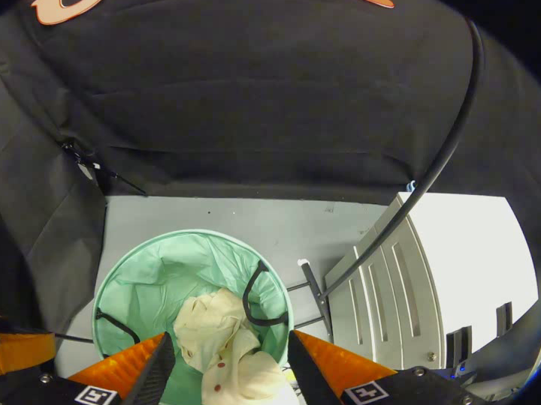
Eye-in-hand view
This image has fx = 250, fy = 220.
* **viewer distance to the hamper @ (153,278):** 50.6 centimeters
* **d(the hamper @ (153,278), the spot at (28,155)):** 77.3 centimeters
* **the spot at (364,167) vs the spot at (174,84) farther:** The spot at (364,167)
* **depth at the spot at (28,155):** 54.6 centimeters
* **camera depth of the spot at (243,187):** 113.5 centimeters
